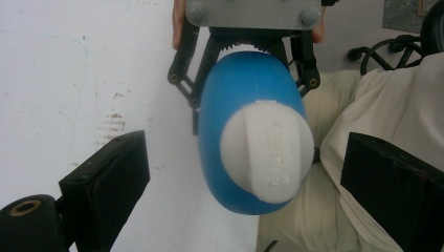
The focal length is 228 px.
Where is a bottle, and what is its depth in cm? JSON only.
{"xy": [230, 94], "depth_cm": 9.4}
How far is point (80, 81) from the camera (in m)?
0.363
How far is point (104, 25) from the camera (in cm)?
37.5
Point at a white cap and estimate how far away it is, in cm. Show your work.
Position in the image: (267, 152)
Endpoints: (244, 189), (289, 106)
Span in pixels = √((289 - 244)² + (189 - 106)²) = 94 px
Real span ≈ 3.0 cm
Distance = focal length × real span / span in pixels = 228 × 3.0 / 94 = 7.3 cm
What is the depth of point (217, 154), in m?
0.090
